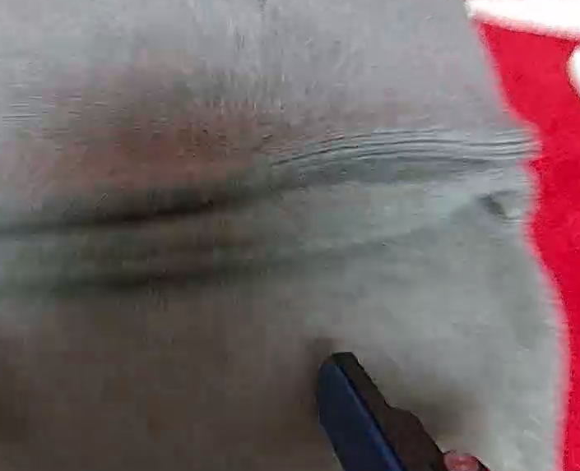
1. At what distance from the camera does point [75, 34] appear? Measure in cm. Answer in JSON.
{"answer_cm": 16.0}
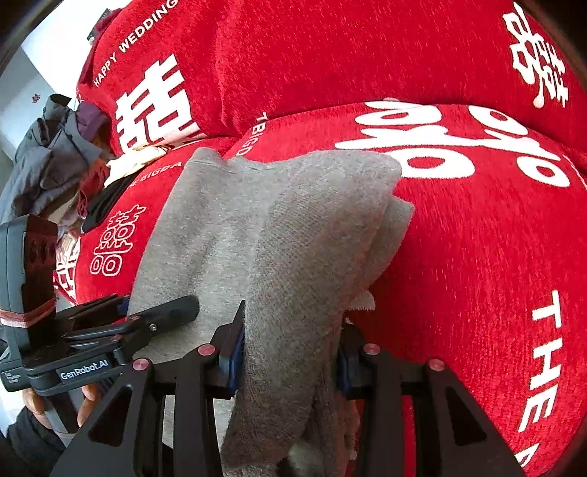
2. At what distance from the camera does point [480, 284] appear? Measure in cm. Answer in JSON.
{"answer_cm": 11.6}
